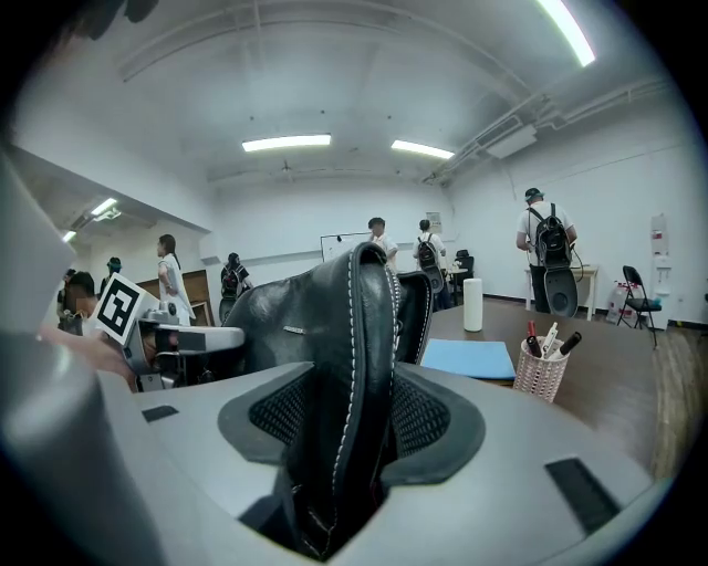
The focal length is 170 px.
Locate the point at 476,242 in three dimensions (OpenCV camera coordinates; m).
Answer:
(3.053, -0.905, 3.572)

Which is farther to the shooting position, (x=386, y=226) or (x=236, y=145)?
(x=386, y=226)

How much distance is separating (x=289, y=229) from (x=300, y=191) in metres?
0.894

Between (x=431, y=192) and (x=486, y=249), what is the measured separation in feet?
6.796

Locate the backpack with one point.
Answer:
[331,297]

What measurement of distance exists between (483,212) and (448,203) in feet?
3.945

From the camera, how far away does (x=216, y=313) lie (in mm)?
3013

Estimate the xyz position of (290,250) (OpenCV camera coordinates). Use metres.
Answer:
(-1.323, -0.602, 3.363)

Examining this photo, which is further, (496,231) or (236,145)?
(496,231)

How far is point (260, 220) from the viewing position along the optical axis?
320.1 cm

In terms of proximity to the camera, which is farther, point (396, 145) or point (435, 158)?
point (435, 158)

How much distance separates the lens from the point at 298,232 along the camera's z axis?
3384 mm

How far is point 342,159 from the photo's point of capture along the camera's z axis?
10.228ft

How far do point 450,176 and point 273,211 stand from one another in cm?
468.5

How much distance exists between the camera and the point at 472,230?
3606 mm

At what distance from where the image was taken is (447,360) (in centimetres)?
36.1

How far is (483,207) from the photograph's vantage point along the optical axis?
3152mm

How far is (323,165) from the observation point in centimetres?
319.0
